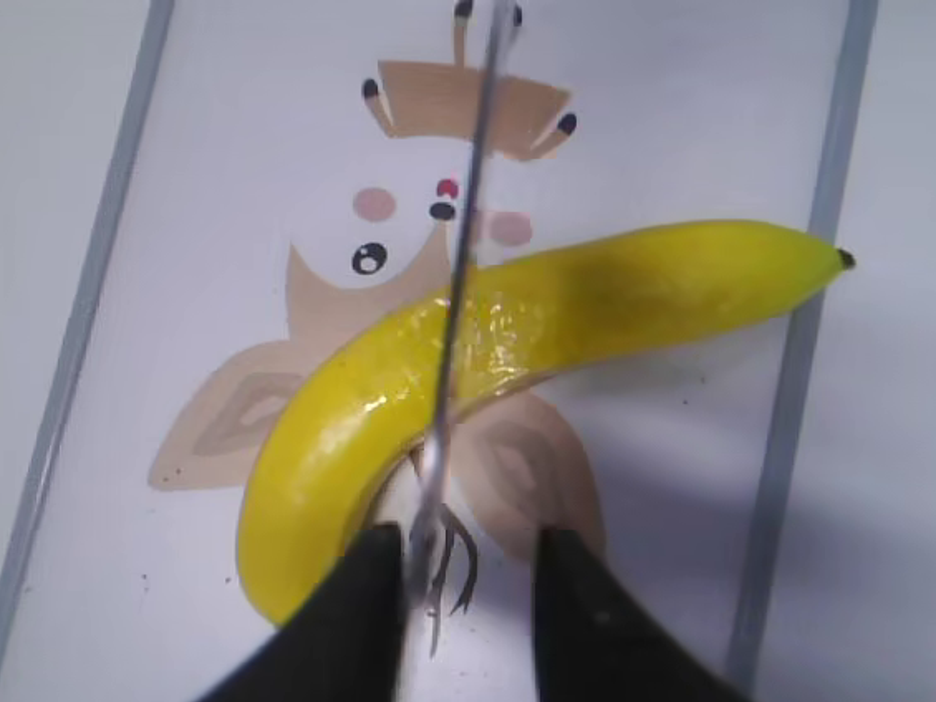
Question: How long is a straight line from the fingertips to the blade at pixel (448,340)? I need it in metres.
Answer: Something like 0.100m.

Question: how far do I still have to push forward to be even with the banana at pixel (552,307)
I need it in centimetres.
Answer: 9.9cm ahead.

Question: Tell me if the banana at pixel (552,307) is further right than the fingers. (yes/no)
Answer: yes

